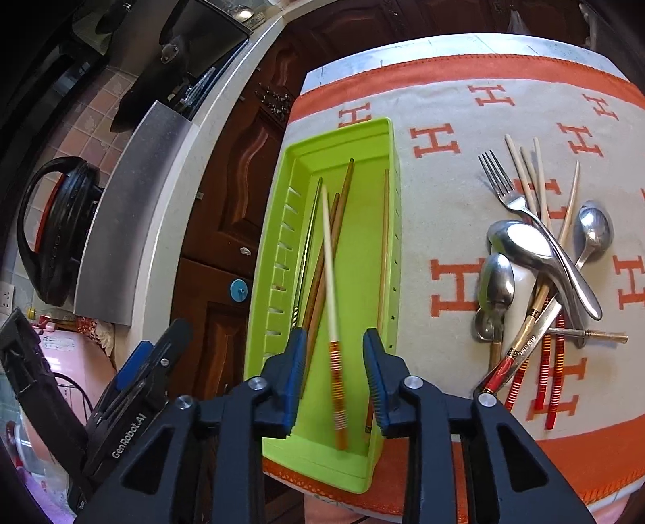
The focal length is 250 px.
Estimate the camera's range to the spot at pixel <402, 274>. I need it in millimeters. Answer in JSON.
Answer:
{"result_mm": 194}
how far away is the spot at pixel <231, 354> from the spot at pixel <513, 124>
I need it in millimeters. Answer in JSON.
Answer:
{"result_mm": 488}
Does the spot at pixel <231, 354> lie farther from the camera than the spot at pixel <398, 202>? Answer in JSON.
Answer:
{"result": true}
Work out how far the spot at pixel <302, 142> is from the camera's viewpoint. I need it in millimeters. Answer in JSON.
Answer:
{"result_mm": 227}
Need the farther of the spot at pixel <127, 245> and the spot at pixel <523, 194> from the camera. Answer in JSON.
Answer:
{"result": "spot at pixel <127, 245>"}
